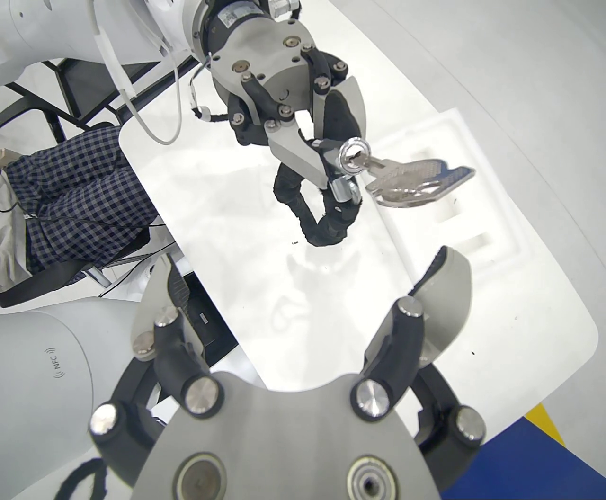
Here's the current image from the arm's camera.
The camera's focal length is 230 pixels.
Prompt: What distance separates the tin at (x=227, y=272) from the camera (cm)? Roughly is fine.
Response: not found

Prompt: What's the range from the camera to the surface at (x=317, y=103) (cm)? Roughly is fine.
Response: 14 cm

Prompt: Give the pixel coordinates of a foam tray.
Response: (x=455, y=137)

